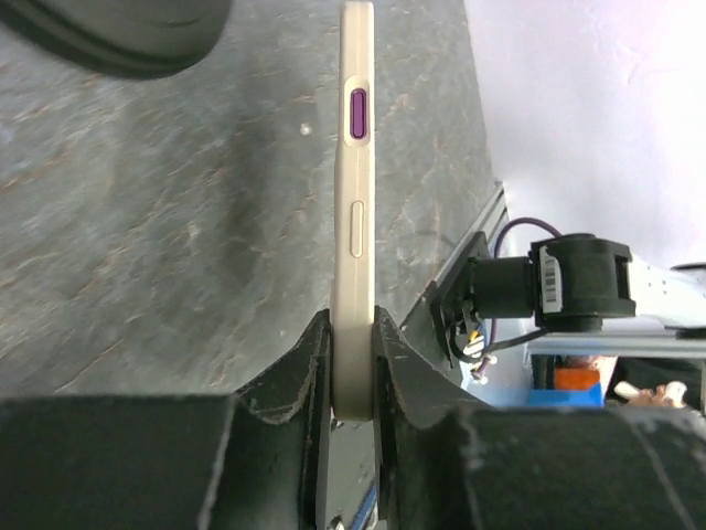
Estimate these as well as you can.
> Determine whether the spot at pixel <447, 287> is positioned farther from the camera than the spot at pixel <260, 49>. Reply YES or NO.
YES
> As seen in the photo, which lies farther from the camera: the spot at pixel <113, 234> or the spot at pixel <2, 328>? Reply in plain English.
The spot at pixel <113, 234> sits farther back.
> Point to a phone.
<355, 199>
